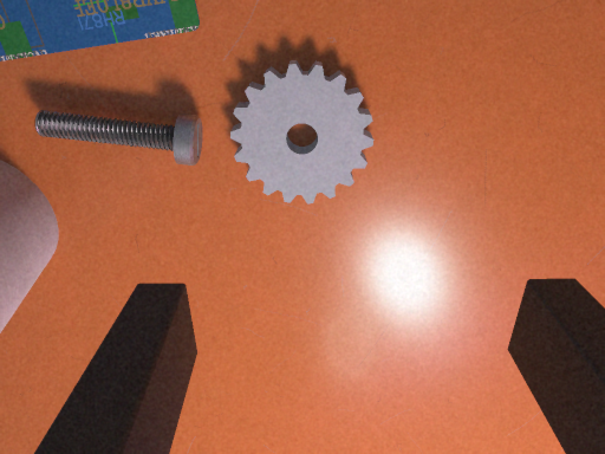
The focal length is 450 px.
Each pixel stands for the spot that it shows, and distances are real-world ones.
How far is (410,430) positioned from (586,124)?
18.6cm

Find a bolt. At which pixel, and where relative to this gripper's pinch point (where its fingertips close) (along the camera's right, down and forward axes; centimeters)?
(128, 133), offset (-7.5, -5.3, 7.2)

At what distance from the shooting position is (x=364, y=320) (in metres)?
0.221

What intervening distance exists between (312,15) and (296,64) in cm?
1.9

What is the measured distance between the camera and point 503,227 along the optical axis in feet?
0.640

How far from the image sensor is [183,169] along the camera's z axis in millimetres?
184

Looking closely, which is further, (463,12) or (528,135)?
(528,135)

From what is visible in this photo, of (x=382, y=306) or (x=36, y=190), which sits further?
(x=382, y=306)

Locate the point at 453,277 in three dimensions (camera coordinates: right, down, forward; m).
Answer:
(0.070, 0.023, 0.208)

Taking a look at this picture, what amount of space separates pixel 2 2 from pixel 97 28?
0.032 meters

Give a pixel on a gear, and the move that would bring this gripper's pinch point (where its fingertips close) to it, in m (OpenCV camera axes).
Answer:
[313,109], offset (-0.007, -0.062, 0.071)

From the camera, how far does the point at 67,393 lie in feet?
0.811

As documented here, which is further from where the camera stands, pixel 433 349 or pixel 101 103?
pixel 433 349

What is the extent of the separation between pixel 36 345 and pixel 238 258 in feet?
0.398

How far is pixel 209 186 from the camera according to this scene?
18.8 cm

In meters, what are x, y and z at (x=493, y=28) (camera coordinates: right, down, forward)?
(0.068, -0.070, 0.158)

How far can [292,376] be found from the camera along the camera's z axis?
23.9 centimetres

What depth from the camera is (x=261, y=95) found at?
160mm

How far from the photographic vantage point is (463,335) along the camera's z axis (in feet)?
0.735
